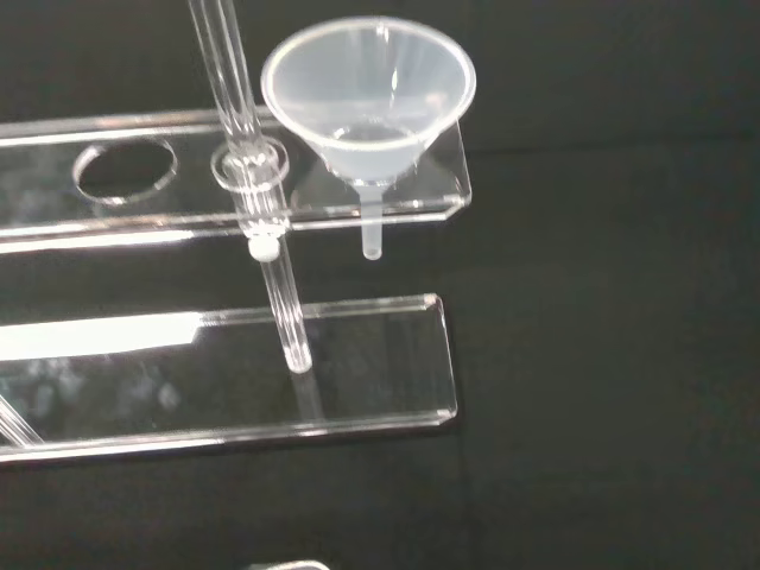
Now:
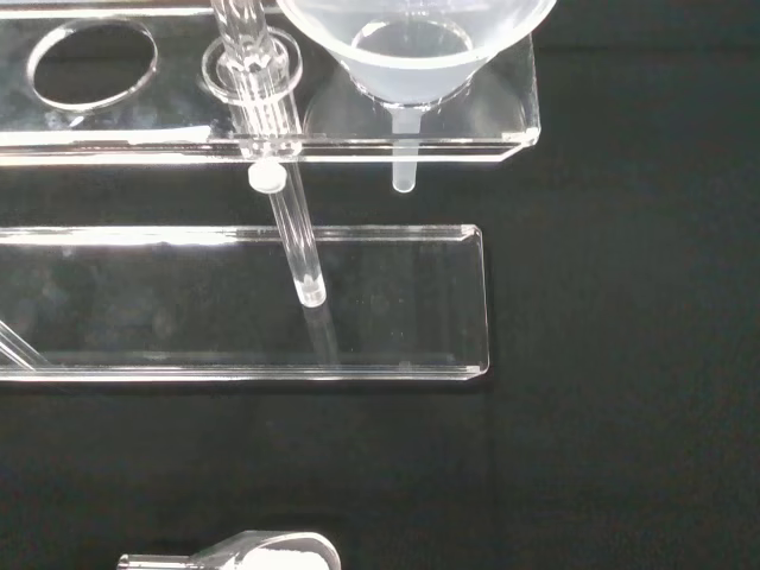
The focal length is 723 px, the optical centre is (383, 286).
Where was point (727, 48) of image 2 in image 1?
[634, 141]
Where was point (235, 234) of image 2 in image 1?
[230, 317]
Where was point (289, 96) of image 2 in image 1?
[278, 186]
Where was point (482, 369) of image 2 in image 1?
[451, 413]
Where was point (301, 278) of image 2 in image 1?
[289, 345]
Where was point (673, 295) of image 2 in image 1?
[608, 341]
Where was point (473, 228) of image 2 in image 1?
[434, 297]
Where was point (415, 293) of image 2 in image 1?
[388, 355]
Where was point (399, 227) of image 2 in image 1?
[371, 301]
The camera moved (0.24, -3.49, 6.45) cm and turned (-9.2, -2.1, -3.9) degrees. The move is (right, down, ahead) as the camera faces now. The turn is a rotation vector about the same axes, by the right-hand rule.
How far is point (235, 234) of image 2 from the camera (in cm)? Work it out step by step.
Match in image 1: (230, 317)
Lens distortion: small
Corrected for the turn = (230, 317) rotated by (9.2, 2.1, 3.9) degrees = (259, 191)
Parallax in y = 191 - 234 = -43 px
Pixels from centre = 191 - 286 = -95 px
Depth = (focal length × move down - pixels from centre × move ahead) / parallax = (723 × (-3.49) - (-95) × 6.45) / (-43) = (-2523.27 - (-612.75)) / (-43) = -1910.52 / (-43) = 44.4 cm
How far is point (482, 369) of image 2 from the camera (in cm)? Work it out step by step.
Match in image 1: (451, 413)
Lens distortion: small
Corrected for the turn = (451, 413) rotated by (9.2, 2.1, 3.9) degrees = (472, 301)
Parallax in y = 301 - 369 = -68 px
Pixels from centre = 301 - 286 = 15 px
Depth = (focal length × move down - pixels from centre × move ahead) / parallax = (723 × (-3.49) - 15 × 6.45) / (-68) = (-2523.27 - 96.75) / (-68) = -2620.02 / (-68) = 38.5 cm
